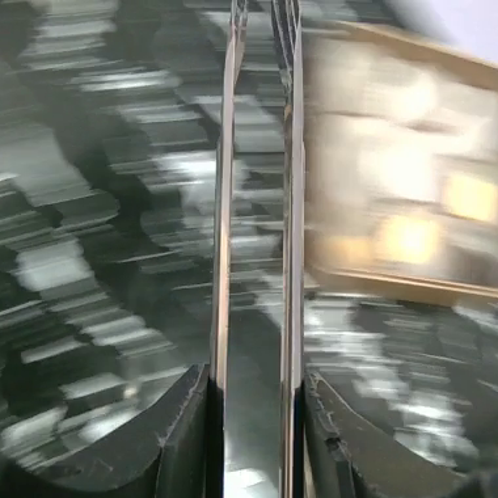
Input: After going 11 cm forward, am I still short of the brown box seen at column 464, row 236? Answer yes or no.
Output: Yes
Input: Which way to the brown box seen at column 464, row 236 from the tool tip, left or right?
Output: right
